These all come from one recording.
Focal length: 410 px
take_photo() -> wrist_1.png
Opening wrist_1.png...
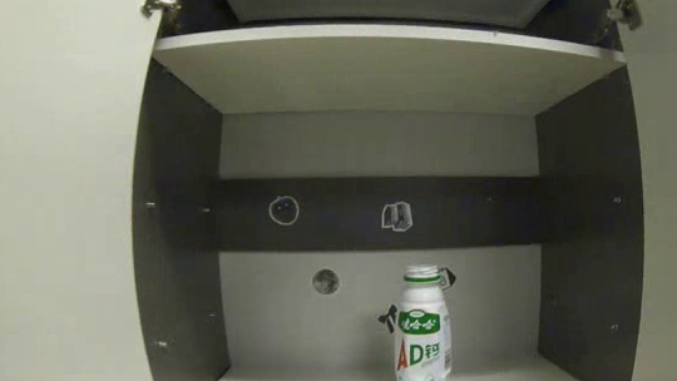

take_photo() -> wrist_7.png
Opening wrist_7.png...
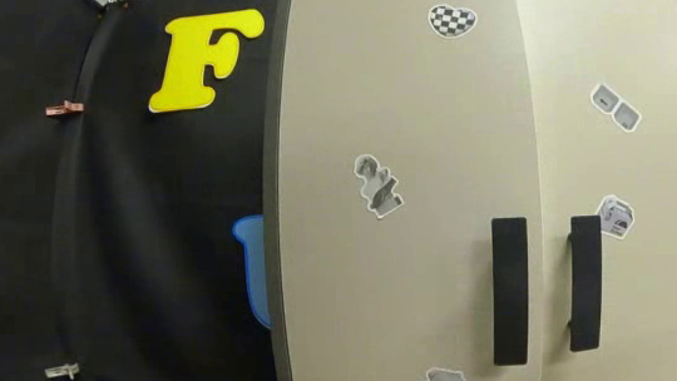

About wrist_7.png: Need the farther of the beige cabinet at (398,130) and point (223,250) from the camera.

point (223,250)

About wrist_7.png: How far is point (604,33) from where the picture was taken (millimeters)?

347

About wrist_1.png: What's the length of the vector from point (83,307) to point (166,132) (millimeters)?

250

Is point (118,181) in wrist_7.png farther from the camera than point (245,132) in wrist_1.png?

Yes.

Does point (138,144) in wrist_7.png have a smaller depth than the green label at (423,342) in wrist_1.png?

No.

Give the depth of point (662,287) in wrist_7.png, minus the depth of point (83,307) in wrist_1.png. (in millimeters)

70

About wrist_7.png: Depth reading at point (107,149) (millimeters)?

903

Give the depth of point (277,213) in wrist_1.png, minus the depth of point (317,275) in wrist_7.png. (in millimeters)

218

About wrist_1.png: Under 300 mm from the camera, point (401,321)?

No.

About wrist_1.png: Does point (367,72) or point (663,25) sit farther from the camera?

point (367,72)

